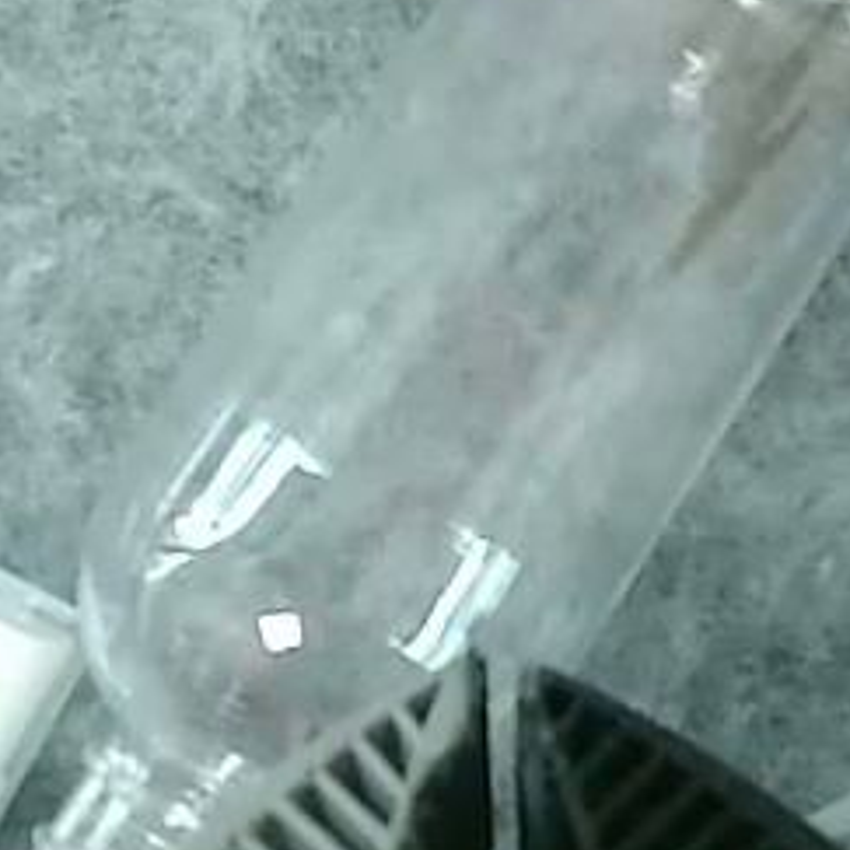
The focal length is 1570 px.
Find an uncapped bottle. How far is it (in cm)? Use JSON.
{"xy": [529, 295], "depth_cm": 16.5}
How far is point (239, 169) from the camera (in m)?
0.18
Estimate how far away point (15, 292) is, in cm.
17.5
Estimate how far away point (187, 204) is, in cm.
17.8
